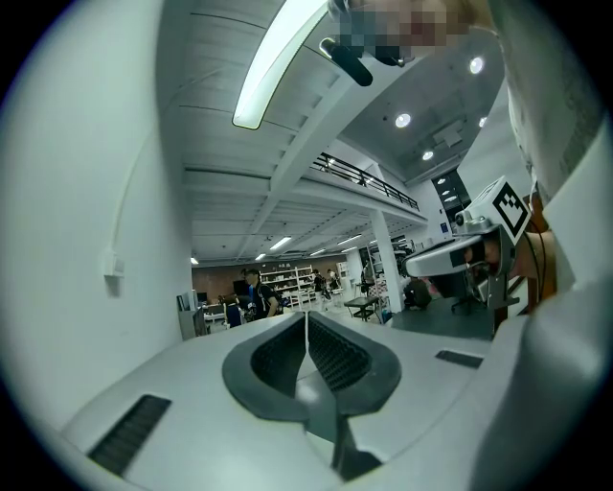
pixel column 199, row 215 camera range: 2.4 m
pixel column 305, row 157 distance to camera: 1.4 m
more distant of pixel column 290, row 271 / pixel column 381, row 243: pixel column 290, row 271
